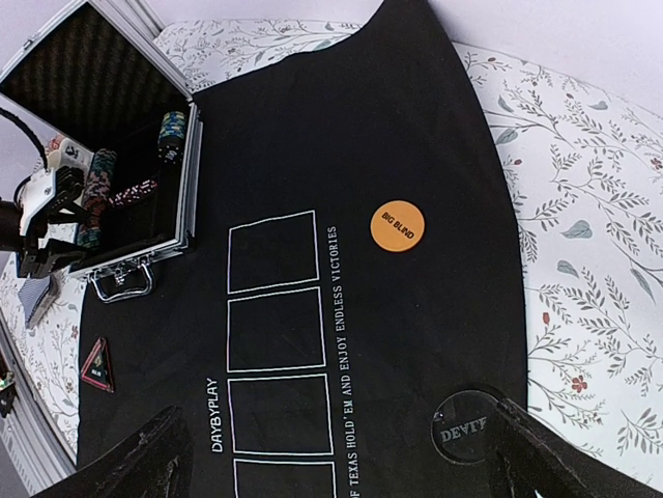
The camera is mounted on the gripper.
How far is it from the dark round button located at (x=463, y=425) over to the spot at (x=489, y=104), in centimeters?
~31.3 centimeters.
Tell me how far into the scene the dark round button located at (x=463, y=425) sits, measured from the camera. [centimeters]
~23.6 centimeters.
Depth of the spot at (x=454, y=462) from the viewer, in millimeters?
~227 millimeters.
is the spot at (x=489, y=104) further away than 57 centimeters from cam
Nope.
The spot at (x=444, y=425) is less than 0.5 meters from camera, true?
Yep.
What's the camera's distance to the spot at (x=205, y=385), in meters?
~0.308 meters.
